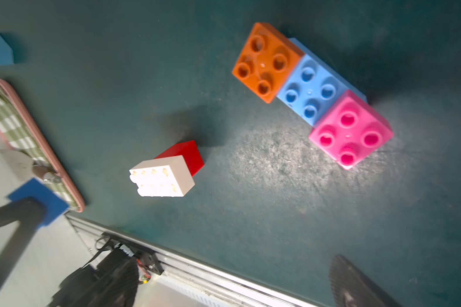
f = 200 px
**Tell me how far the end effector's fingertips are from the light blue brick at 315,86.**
11.7 centimetres

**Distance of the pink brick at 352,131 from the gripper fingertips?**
9.9 centimetres

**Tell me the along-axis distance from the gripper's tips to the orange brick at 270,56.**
6.7 centimetres

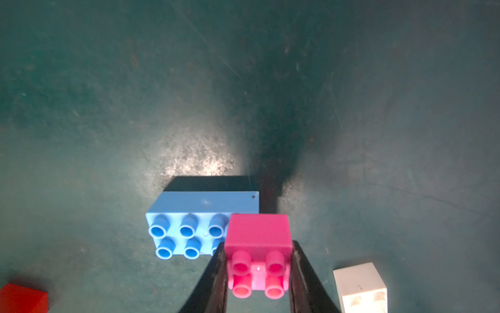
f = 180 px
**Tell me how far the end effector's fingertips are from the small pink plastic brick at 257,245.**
2.0 centimetres

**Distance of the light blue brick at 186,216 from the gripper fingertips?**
4.2 centimetres

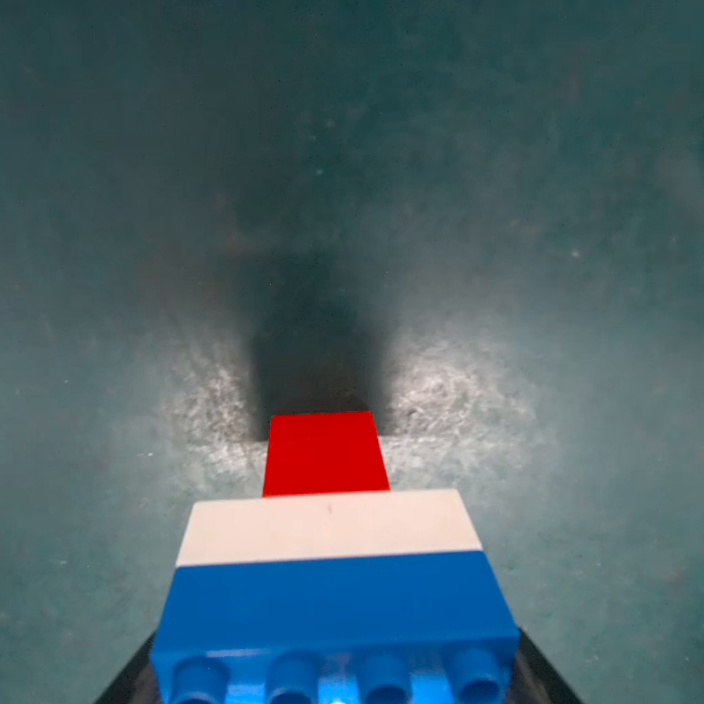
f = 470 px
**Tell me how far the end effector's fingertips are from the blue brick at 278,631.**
2.6 centimetres

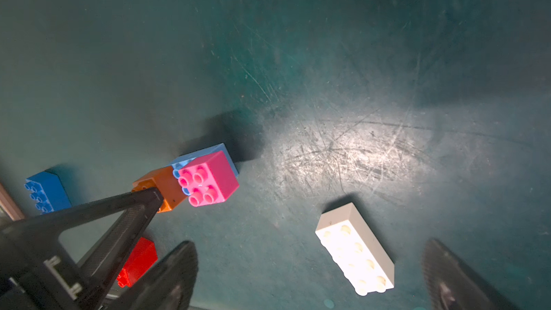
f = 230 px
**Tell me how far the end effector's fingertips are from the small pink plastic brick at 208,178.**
10.6 centimetres

